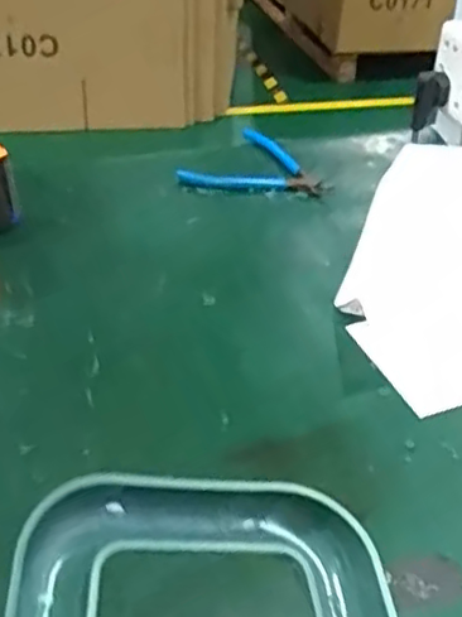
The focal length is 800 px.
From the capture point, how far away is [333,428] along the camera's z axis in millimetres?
516

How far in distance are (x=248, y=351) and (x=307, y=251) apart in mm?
141

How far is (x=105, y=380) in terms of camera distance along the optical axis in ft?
1.83

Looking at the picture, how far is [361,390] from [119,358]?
0.564 feet

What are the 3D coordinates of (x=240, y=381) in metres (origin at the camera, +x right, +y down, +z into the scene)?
(0.007, 0.050, 0.551)

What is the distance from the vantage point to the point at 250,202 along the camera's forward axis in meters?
0.75

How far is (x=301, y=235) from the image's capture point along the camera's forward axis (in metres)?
0.70

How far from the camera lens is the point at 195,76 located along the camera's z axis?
8.997 feet

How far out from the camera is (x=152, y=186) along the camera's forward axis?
756 mm

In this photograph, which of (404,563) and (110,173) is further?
(110,173)

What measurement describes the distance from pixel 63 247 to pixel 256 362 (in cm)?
20.4

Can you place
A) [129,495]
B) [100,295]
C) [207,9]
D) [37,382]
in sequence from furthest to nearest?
[207,9] > [100,295] > [37,382] > [129,495]

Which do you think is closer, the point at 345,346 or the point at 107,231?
the point at 345,346

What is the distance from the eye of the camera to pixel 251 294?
2.035 ft

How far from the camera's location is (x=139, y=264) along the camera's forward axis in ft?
2.14

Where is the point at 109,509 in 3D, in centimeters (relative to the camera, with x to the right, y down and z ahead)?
(-3.9, 6.4, 26.3)

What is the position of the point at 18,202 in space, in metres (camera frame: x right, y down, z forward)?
(-0.180, -0.091, 0.687)

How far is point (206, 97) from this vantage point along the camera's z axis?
2748 millimetres

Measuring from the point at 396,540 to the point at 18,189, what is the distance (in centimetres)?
44.4

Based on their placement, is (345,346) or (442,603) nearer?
(442,603)

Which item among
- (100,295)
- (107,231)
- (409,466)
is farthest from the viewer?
(107,231)

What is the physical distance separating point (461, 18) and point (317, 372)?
0.46 metres

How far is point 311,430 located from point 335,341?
8.6 cm
